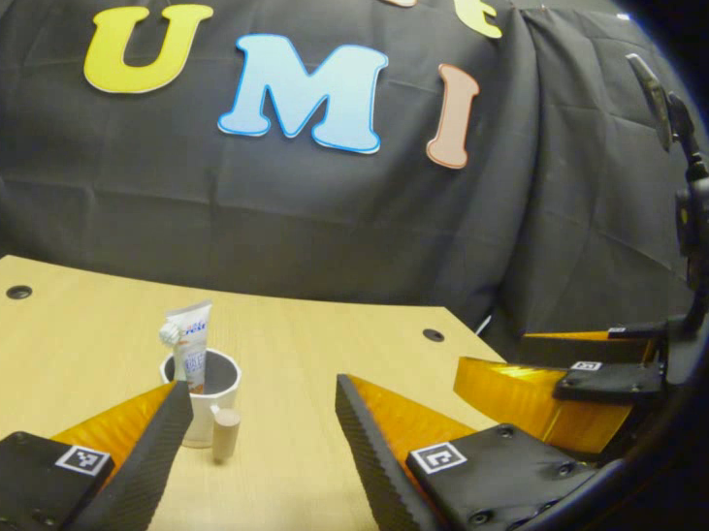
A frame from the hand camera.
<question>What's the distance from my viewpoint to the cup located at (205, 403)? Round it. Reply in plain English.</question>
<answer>From the lens, the cup located at (205, 403) is about 26 cm away.</answer>
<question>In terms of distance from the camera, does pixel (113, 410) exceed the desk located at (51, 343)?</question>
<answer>No.</answer>
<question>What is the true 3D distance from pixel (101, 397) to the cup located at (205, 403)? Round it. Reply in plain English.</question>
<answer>The distance separating pixel (101, 397) and the cup located at (205, 403) is roughly 18 cm.</answer>
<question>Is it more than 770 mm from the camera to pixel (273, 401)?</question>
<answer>No.</answer>
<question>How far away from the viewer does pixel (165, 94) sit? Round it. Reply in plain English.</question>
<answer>Pixel (165, 94) is at a depth of 55 cm.</answer>
